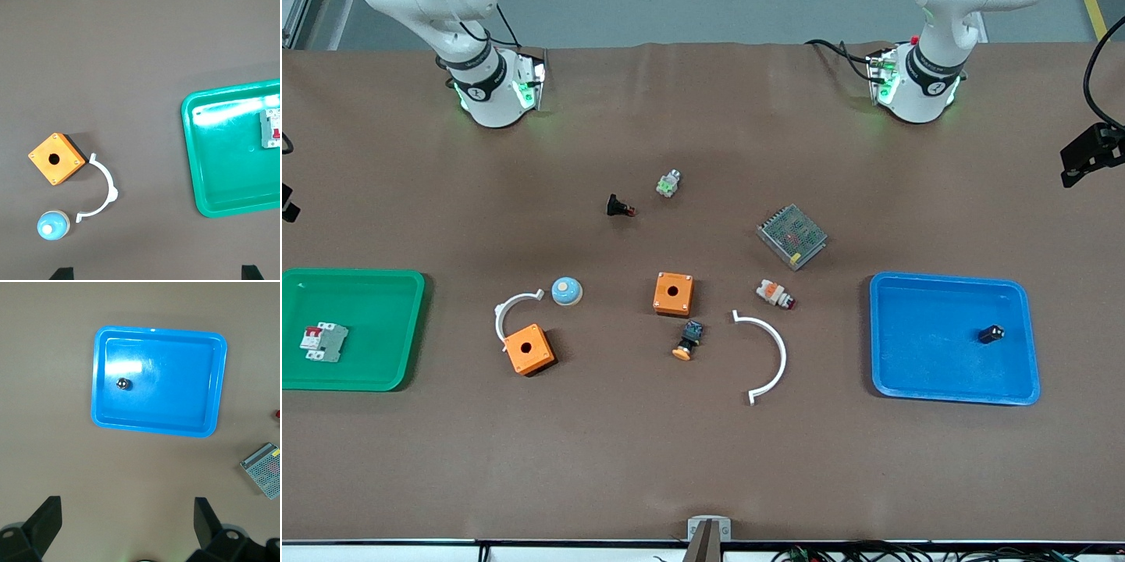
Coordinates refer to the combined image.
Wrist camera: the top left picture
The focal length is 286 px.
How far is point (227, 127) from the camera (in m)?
0.610
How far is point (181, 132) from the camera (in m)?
0.611
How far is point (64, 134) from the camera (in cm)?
60.7
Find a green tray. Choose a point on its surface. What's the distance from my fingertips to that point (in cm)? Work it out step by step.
Where the fingertips would meet: pixel (157, 271), depth ≈ 16.4 cm
Green tray: pixel (193, 167), depth ≈ 59.7 cm
Forward = object depth - fingertip depth = 59.7 - 16.4 = 43.3 cm
Right of the fingertips ≈ 4.6 cm
Down from the fingertips ≈ -6.0 cm
Straight-line distance = sqrt(forward^2 + right^2 + down^2) = sqrt(43.3^2 + 4.6^2 + (-6.0)^2) = 44.0 cm
